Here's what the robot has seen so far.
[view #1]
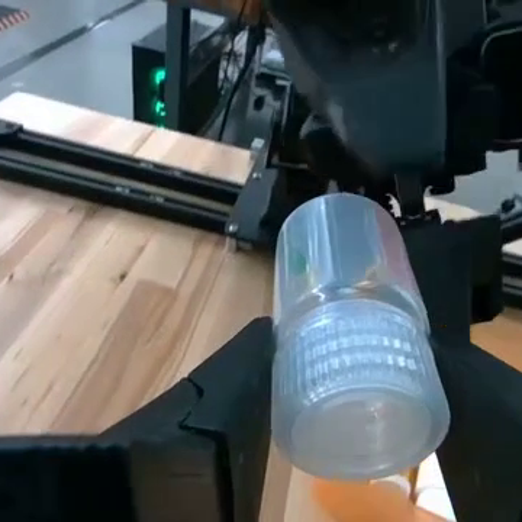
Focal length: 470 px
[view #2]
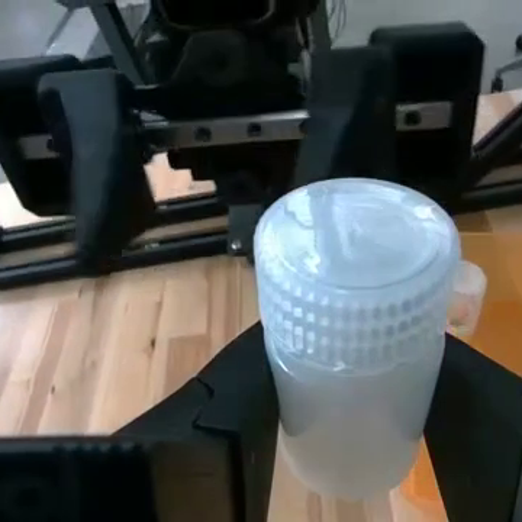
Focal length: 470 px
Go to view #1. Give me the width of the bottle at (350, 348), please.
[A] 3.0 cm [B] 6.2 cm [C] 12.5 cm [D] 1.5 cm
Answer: [A]
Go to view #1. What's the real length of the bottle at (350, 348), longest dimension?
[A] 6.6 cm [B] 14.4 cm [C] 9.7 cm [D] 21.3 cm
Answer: [A]
